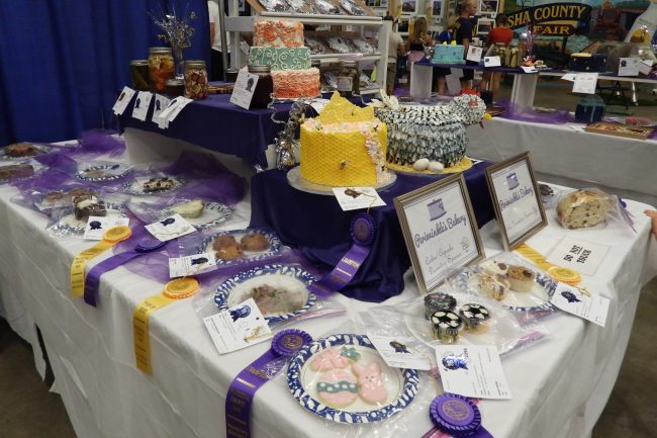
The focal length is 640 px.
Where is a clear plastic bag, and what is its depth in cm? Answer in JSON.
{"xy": [468, 329], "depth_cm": 112.9}
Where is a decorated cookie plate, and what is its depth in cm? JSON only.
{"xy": [349, 380], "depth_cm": 101.7}
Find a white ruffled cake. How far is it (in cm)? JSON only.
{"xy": [429, 129], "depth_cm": 145.8}
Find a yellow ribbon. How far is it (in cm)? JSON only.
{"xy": [149, 309], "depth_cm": 119.7}
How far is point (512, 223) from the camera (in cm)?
146.3
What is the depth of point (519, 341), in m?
1.10
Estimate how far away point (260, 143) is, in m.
1.51
